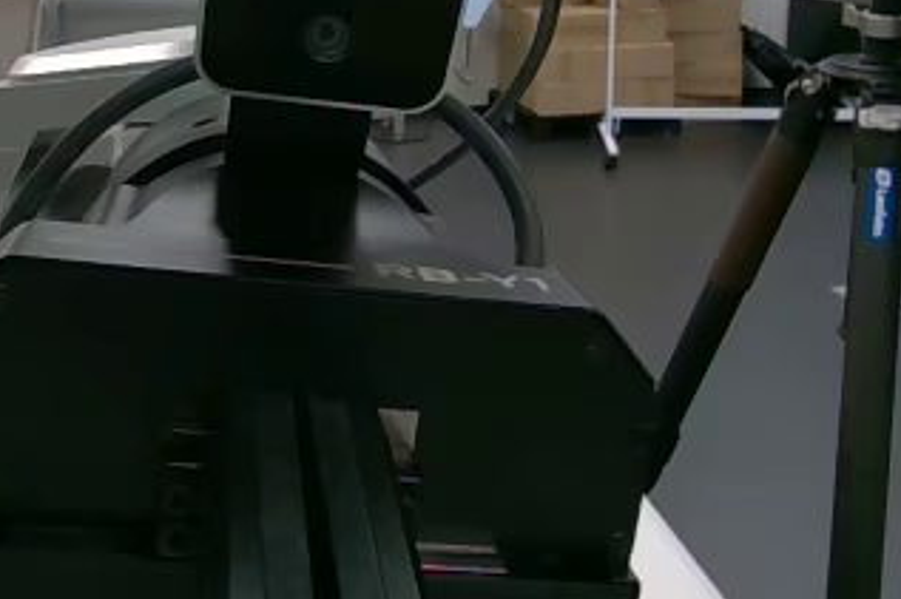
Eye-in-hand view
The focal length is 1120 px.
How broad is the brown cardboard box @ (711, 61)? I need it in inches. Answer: 11.5 inches
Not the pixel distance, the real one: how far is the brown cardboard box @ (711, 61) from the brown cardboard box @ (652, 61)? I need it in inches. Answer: 11.2 inches
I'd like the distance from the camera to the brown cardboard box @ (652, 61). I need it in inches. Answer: 195.4 inches
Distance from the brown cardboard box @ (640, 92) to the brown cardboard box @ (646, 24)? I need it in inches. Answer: 11.9 inches
